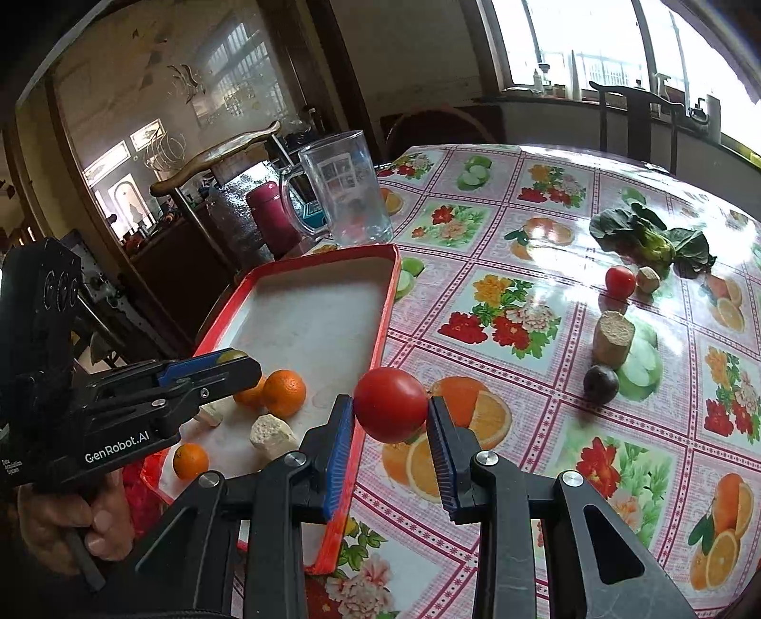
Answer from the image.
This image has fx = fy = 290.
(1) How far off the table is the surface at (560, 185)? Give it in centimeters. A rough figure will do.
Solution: approx. 3 cm
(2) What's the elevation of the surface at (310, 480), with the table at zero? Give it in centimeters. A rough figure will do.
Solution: approx. 11 cm
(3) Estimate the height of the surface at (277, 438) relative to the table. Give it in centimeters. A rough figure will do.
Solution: approx. 3 cm
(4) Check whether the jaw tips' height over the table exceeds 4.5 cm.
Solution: yes
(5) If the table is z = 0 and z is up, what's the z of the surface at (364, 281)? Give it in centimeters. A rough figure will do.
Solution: approx. 0 cm
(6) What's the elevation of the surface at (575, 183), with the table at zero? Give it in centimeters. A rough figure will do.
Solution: approx. 3 cm
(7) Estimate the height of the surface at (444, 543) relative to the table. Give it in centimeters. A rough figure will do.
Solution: approx. 0 cm
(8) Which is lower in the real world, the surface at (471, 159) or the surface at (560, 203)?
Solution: the surface at (560, 203)
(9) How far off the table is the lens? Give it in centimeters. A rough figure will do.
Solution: approx. 18 cm
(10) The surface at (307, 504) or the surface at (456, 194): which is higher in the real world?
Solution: the surface at (307, 504)
